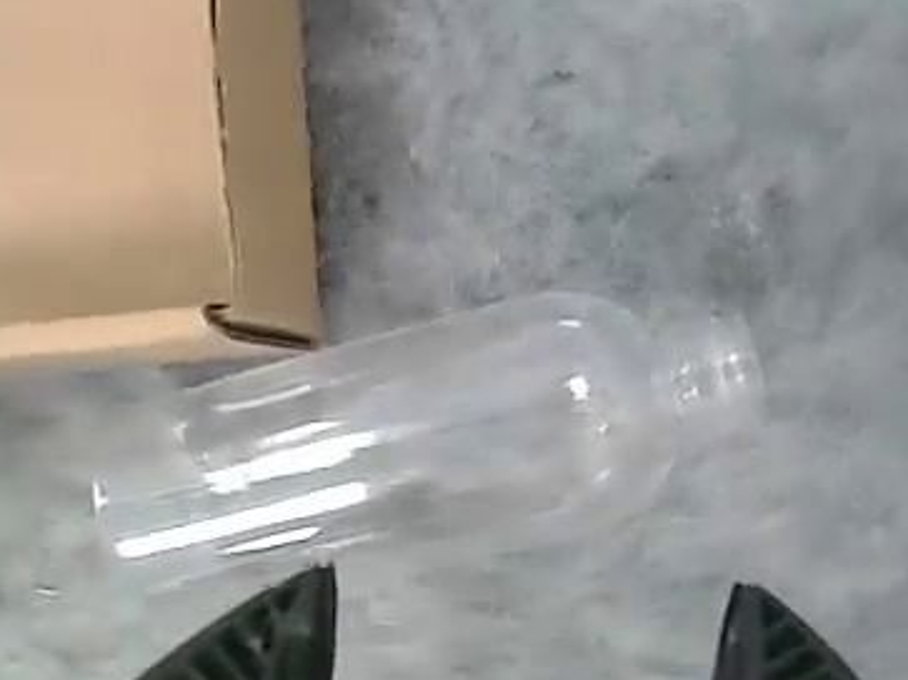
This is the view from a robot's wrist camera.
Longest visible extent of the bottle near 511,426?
It comes to about 13.6 centimeters.

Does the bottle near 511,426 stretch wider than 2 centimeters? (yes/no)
yes

